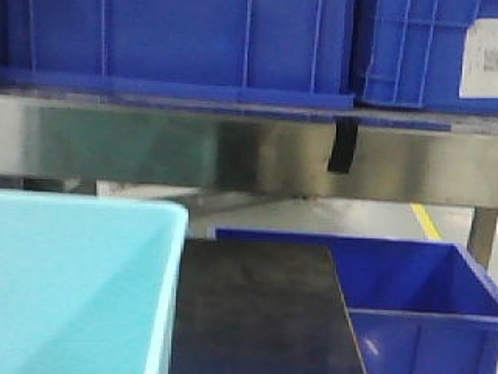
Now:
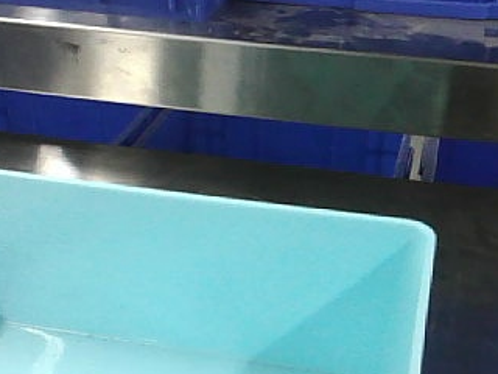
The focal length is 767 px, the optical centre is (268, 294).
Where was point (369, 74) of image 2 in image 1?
[126, 128]
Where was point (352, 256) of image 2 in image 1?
[107, 245]
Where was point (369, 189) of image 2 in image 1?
hidden
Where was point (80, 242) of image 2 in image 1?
out of view
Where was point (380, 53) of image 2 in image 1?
[135, 108]
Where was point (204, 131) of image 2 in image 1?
out of view
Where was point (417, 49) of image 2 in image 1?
[171, 108]
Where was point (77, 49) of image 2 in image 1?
out of view
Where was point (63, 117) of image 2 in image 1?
out of view
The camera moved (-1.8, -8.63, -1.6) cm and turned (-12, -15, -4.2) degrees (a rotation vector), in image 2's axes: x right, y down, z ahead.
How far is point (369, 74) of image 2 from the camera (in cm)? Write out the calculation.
Same point in image 1: (126, 128)
Lens distortion: small
With the camera's turn undone = (126, 128) rotated by (12, 15, 4.2) degrees = (346, -52)
Shift in y = -52 - 74 = -126 px
Pixels from centre = -52 - 294 = -346 px
Depth = (focal length * move down - pixels from centre * move ahead) / shift = (767 * (-8.63) - (-346) * (-1.6)) / (-126) = (-6619.21 - 553.6) / (-126) = -7172.81 / (-126) = 56.9 cm
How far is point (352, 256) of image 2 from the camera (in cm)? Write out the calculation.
Same point in image 1: (107, 245)
Lens distortion: small
With the camera's turn undone = (107, 245) rotated by (12, 15, 4.2) degrees = (319, 76)
Shift in y = 76 - 256 = -180 px
Pixels from centre = 76 - 294 = -218 px
Depth = (focal length * move down - pixels from centre * move ahead) / shift = (767 * (-8.63) - (-218) * (-1.6)) / (-180) = (-6619.21 - 348.8) / (-180) = -6968.01 / (-180) = 38.7 cm
